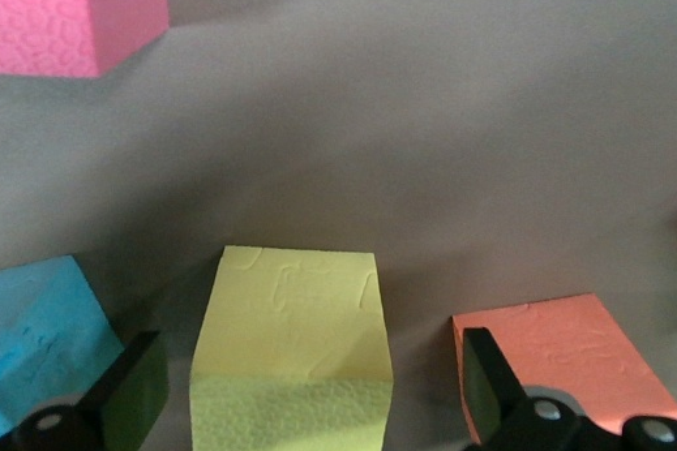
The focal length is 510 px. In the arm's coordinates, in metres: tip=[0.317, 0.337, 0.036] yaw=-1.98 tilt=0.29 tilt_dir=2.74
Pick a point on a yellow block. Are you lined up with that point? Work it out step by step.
Yellow block: at (294, 359)
Where the gripper would land: (315, 335)
Gap right in the picture ≈ -0.006 m
Gap up in the picture ≈ 0.001 m
Picture right, in the arm's axes = (cos(yaw), sin(yaw)) = (cos(-1.98), sin(-1.98)) = (-0.398, -0.917)
Picture up, in the arm's axes = (-sin(yaw), cos(yaw)) = (0.917, -0.398)
Move = gap right × picture right + gap up × picture up = -0.006 × (-0.398, -0.917) + 0.001 × (0.917, -0.398) = (0.003, 0.005) m
New position = tip + move = (0.317, 0.337) + (0.003, 0.005) = (0.320, 0.342) m
Distance to move = √(0.003² + 0.005²) = 0.006 m
Lined up (within 0.02 m)? 0.006 < 0.02, so yes
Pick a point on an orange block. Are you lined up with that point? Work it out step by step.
Orange block: at (561, 352)
Where the gripper would land: (315, 335)
Gap right in the picture ≈ 0.093 m
Gap up in the picture ≈ -0.027 m
Picture right, in the arm's axes = (cos(yaw), sin(yaw)) = (cos(-1.98), sin(-1.98)) = (-0.398, -0.917)
Picture up, in the arm's axes = (-sin(yaw), cos(yaw)) = (0.917, -0.398)
Move = gap right × picture right + gap up × picture up = 0.093 × (-0.398, -0.917) + (-0.027) × (0.917, -0.398) = (-0.062, -0.075) m
New position = tip + move = (0.317, 0.337) + (-0.062, -0.075) = (0.255, 0.262) m
Distance to move = √((-0.062)² + (-0.075)²) = 0.097 m
Lined up (within 0.02 m)? 0.097 ≥ 0.02, so no
